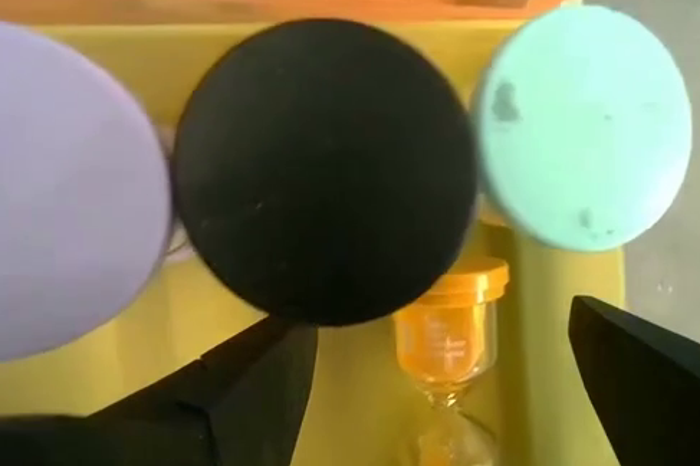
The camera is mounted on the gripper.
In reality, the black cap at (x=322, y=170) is 4.4 centimetres wide.
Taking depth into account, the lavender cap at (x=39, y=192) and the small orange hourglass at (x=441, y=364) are 11.7 centimetres apart.
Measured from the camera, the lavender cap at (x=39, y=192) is 5.7 centimetres away.
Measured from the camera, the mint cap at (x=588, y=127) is 8.0 centimetres away.
